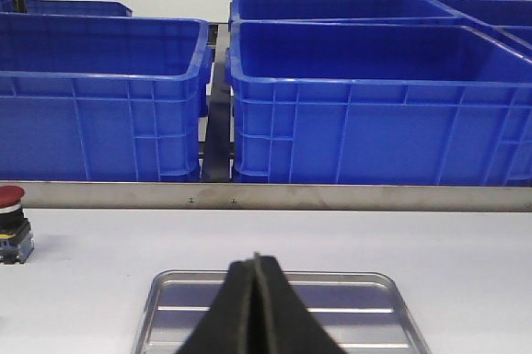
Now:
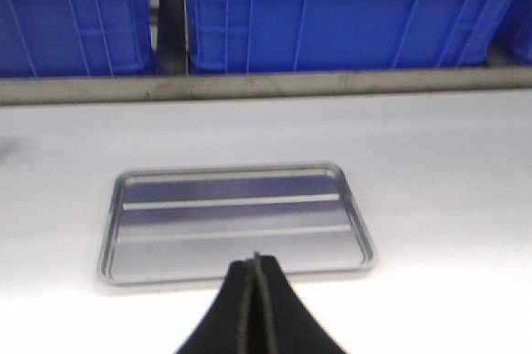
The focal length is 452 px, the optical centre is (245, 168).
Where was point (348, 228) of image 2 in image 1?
[406, 346]
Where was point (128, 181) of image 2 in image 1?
[165, 282]
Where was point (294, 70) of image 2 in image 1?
[336, 181]
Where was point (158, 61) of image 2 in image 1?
[204, 168]
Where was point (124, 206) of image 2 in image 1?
[159, 307]
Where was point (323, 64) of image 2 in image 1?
[366, 177]
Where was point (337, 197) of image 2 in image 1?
[390, 311]
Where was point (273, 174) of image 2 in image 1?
[319, 282]
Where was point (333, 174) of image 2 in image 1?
[385, 286]
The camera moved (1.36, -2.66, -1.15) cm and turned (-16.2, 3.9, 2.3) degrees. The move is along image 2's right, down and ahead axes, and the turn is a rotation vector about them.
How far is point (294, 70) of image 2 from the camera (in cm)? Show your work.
Same point in image 1: (336, 181)
Lens distortion: small
Without the rotation = (336, 181) rotated by (16.2, -3.9, -2.3) degrees = (305, 48)
Disparity in y = 48 - 70 = -22 px
Pixels from centre = 48 - 168 = -120 px
Depth = (focal length * move down - pixels from centre * move ahead) / disparity = (452 * (-2.66) - (-120) * (-1.15)) / (-22) = (-1202.32 - 138) / (-22) = -1340.32 / (-22) = 60.9 cm
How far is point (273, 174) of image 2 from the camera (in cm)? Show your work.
Same point in image 1: (319, 282)
Lens distortion: small
Without the rotation = (319, 282) rotated by (16.2, -3.9, -2.3) degrees = (288, 149)
Disparity in y = 149 - 174 = -25 px
Pixels from centre = 149 - 168 = -19 px
Depth = (focal length * move down - pixels from centre * move ahead) / disparity = (452 * (-2.66) - (-19) * (-1.15)) / (-25) = (-1202.32 - 21.85) / (-25) = -1224.17 / (-25) = 49.0 cm
